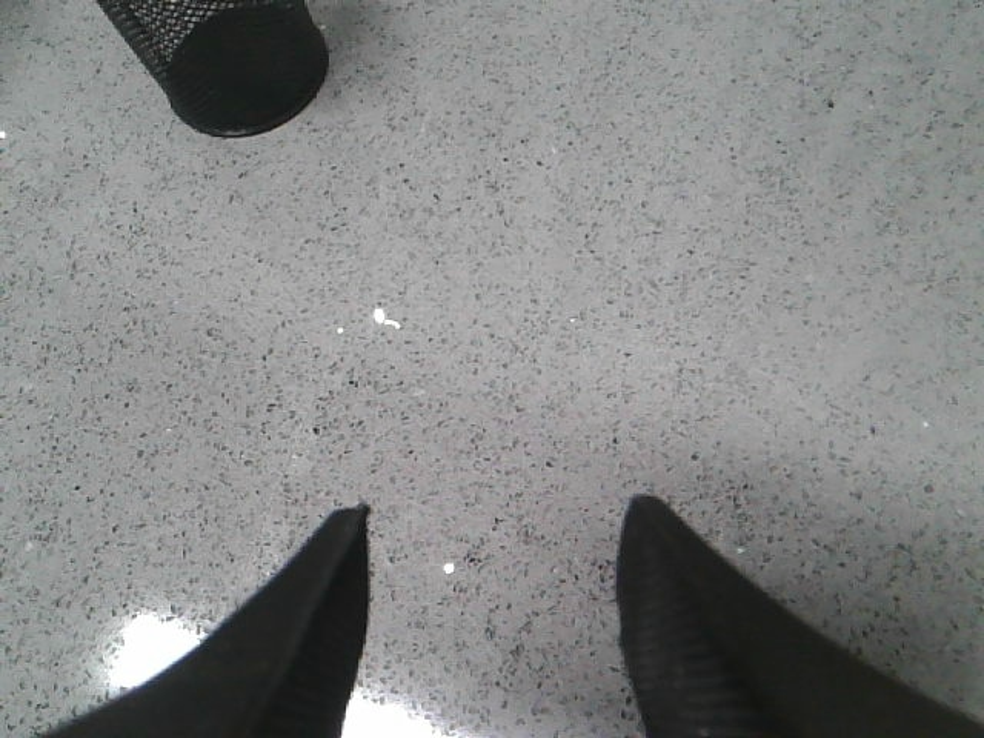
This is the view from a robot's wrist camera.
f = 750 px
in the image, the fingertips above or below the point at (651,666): above
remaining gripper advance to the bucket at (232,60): 25.8 centimeters
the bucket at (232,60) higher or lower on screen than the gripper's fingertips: higher
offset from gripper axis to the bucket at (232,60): 11.2 centimeters left; 7.4 centimeters up
